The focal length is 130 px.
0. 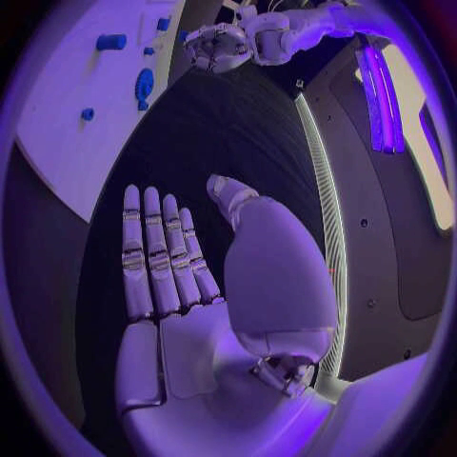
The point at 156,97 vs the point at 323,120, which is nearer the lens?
The point at 156,97.
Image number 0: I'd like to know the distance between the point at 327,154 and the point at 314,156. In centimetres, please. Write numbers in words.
Twenty-two centimetres.
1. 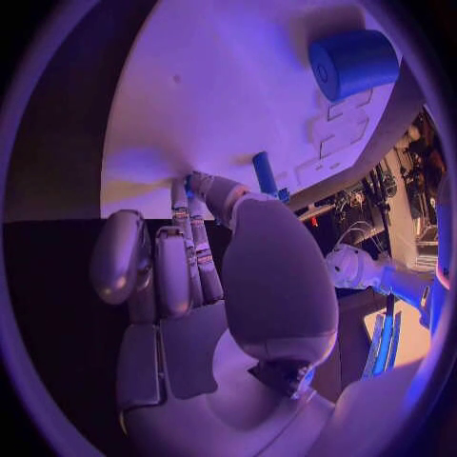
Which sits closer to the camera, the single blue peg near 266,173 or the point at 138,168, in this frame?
The point at 138,168.
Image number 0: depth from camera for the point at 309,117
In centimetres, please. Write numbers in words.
One hundred sixty-five centimetres.
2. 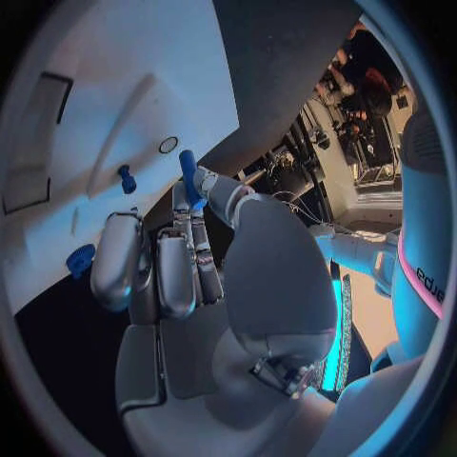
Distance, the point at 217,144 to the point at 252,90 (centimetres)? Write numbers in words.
Nine centimetres.
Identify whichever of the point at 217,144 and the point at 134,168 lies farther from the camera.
The point at 217,144.
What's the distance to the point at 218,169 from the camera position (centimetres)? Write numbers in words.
Thirty-four centimetres.
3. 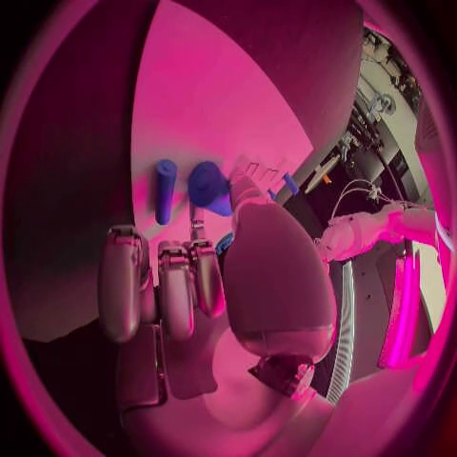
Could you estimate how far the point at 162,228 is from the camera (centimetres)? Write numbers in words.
Fourteen centimetres.
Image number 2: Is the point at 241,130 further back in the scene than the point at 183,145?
Yep.
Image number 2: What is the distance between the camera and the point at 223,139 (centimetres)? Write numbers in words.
Twenty centimetres.
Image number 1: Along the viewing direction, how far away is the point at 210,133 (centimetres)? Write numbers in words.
Nine centimetres.
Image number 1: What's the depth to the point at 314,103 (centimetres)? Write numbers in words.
Eight centimetres.
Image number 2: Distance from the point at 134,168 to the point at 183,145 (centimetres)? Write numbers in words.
Six centimetres.
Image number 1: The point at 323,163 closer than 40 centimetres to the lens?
Yep.
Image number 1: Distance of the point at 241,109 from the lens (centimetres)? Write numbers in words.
Eight centimetres.
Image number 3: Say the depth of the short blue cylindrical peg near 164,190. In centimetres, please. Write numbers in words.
Eight centimetres.
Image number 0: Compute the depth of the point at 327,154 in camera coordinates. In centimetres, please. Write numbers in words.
One hundred forty-three centimetres.
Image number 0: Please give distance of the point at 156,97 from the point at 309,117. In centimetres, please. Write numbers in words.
Two hundred fifty-five centimetres.
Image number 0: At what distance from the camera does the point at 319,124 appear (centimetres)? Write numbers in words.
One hundred forty-eight centimetres.
